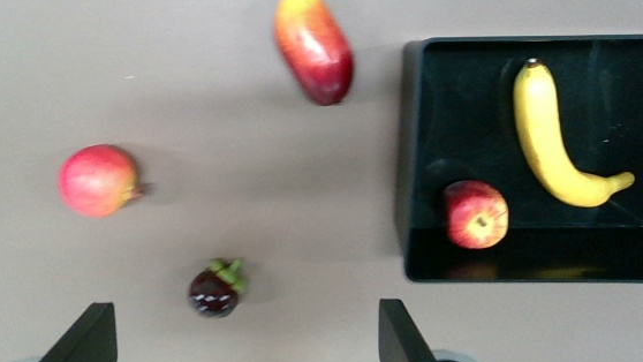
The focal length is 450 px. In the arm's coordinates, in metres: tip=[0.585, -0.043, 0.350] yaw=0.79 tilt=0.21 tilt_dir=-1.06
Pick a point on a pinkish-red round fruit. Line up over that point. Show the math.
Pinkish-red round fruit: pixel (98, 180)
Where the gripper would land: (286, 107)
Gap right in the image ~ -0.198 m
Gap up in the image ~ -0.062 m
Image right, in the arm's axes = (cos(yaw), sin(yaw)) = (cos(0.79), sin(0.79)) = (0.704, 0.710)
Image up, in the arm's axes = (-sin(yaw), cos(yaw)) = (-0.710, 0.704)
Move = gap right * image right + gap up * image up = -0.198 * (0.704, 0.710) + (-0.062) * (-0.710, 0.704) = (-0.095, -0.184) m
Target = tip + move = (0.585, -0.043) + (-0.095, -0.184) = (0.490, -0.227) m
Length of the move = sqrt((-0.095)**2 + (-0.184)**2) = 0.207 m
Lined up before moving (within 0.02 m)? 0.207 >= 0.02, so no
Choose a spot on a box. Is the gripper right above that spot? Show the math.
Box: pixel (407, 160)
Where the gripper would land: (286, 107)
Gap right in the image ~ 0.125 m
Gap up in the image ~ -0.044 m
Image right, in the arm's axes = (cos(yaw), sin(yaw)) = (cos(0.79), sin(0.79)) = (0.704, 0.710)
Image up, in the arm's axes = (-sin(yaw), cos(yaw)) = (-0.710, 0.704)
Move = gap right * image right + gap up * image up = 0.125 * (0.704, 0.710) + (-0.044) * (-0.710, 0.704) = (0.119, 0.058) m
Target = tip + move = (0.585, -0.043) + (0.119, 0.058) = (0.704, 0.015) m
Length of the move = sqrt(0.119**2 + 0.058**2) = 0.132 m
Lined up (within 0.02 m)? 0.132 >= 0.02, so no
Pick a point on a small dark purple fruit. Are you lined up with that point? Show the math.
Small dark purple fruit: pixel (217, 288)
Where the gripper would land: (286, 107)
Gap right in the image ~ -0.082 m
Gap up in the image ~ -0.205 m
Image right, in the arm's axes = (cos(yaw), sin(yaw)) = (cos(0.79), sin(0.79)) = (0.704, 0.710)
Image up, in the arm's axes = (-sin(yaw), cos(yaw)) = (-0.710, 0.704)
Move = gap right * image right + gap up * image up = -0.082 * (0.704, 0.710) + (-0.205) * (-0.710, 0.704) = (0.088, -0.203) m
Target = tip + move = (0.585, -0.043) + (0.088, -0.203) = (0.673, -0.246) m
Length of the move = sqrt(0.088**2 + (-0.203)**2) = 0.221 m
Lined up (within 0.02 m)? 0.221 >= 0.02, so no
